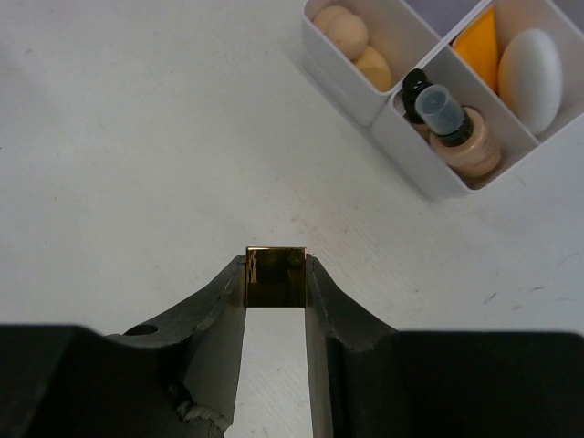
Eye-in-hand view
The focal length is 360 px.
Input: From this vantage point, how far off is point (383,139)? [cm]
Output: Looks like 30.7 centimetres.
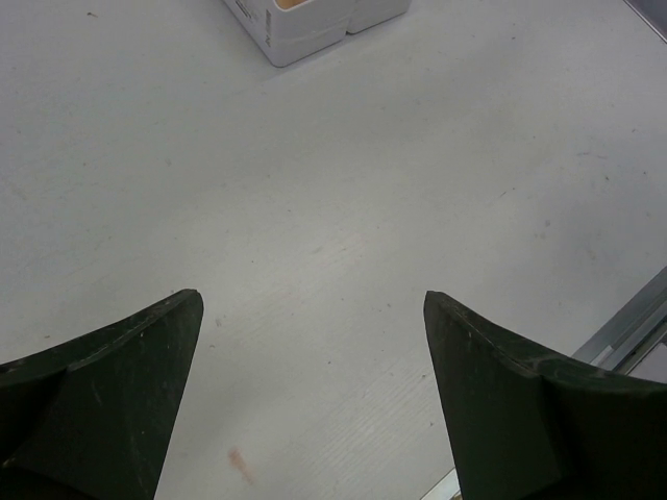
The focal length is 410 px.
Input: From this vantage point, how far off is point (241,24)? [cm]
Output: Looks like 42.1 centimetres.
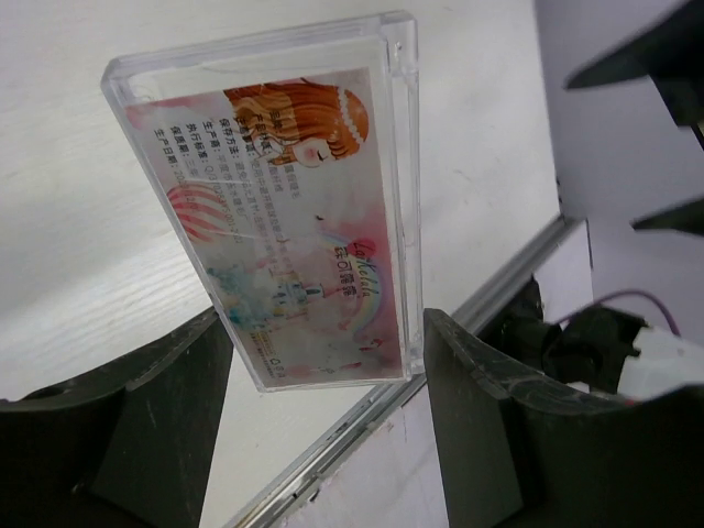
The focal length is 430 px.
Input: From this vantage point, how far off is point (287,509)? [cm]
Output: Looks like 34.8 centimetres.
